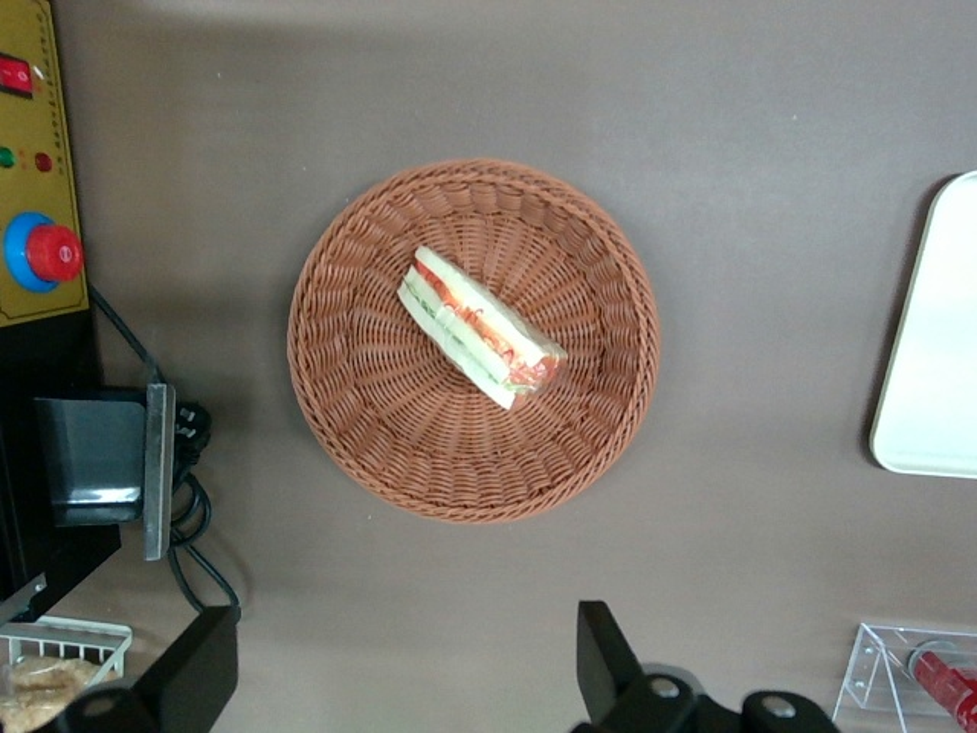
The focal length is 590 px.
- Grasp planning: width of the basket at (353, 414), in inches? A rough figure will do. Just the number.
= 12
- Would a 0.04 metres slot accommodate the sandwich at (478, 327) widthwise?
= Nope
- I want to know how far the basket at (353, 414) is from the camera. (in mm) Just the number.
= 513
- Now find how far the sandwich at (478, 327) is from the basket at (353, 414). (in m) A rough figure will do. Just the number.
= 0.16
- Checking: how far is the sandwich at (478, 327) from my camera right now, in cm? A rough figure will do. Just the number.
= 42
